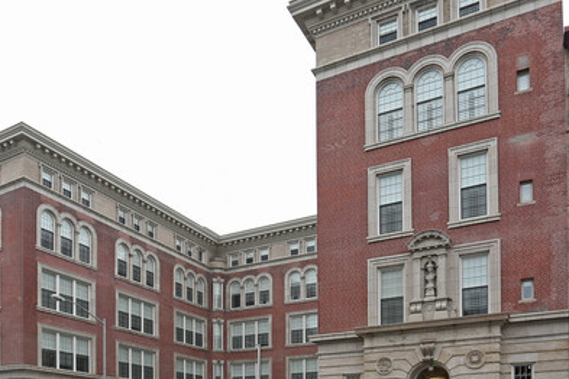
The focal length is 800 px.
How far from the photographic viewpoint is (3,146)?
54476 mm

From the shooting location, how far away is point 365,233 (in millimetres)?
37941

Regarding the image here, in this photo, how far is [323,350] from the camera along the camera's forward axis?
126ft

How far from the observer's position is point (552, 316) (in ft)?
105

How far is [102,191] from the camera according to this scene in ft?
204

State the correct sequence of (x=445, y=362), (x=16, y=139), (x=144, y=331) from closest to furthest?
(x=445, y=362) < (x=16, y=139) < (x=144, y=331)

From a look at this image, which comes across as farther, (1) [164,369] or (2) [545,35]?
(1) [164,369]

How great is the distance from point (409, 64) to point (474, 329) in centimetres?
1266

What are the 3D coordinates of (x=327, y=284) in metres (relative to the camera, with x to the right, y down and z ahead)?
(2.10, 4.58, 38.73)

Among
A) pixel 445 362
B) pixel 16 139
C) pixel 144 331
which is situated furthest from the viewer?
pixel 144 331

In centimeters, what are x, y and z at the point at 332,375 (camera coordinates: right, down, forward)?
(224, 872, 3759)

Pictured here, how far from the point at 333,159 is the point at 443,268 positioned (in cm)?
818

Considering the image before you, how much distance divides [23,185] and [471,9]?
3181cm

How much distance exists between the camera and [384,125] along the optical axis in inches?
1513

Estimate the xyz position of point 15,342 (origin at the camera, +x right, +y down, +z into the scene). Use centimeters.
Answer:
(-1729, 981, 5127)

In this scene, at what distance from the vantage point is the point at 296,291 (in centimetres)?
7436

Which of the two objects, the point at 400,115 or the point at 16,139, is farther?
the point at 16,139

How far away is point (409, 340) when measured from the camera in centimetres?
3494

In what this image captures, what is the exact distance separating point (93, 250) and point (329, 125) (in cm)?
2700

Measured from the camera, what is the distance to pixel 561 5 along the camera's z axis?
33858 mm

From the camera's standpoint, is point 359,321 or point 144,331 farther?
point 144,331

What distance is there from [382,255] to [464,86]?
8.52 m

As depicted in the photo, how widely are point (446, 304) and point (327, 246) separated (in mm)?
7045
